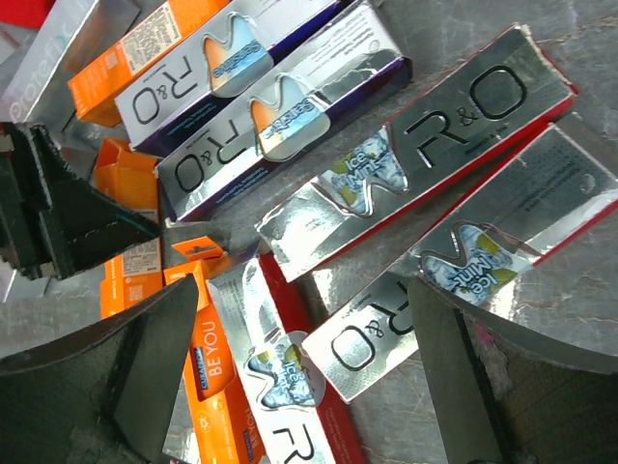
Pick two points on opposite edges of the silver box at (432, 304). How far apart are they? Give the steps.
Real span ≈ 19.2 cm
Opposite edges: (337, 390), (607, 149)
Apparent span = √((607 − 337)² + (390 − 149)²) = 362 px
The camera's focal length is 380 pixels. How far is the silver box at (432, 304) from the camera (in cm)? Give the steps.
Depth = focal length × real span ÷ apparent span = 380 × 19.2 ÷ 362 = 20.2 cm
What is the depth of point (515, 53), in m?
0.191
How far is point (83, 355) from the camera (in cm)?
7.6
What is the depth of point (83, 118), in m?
0.327
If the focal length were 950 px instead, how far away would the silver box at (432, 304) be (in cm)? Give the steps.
Depth = focal length × real span ÷ apparent span = 950 × 19.2 ÷ 362 = 50.4 cm
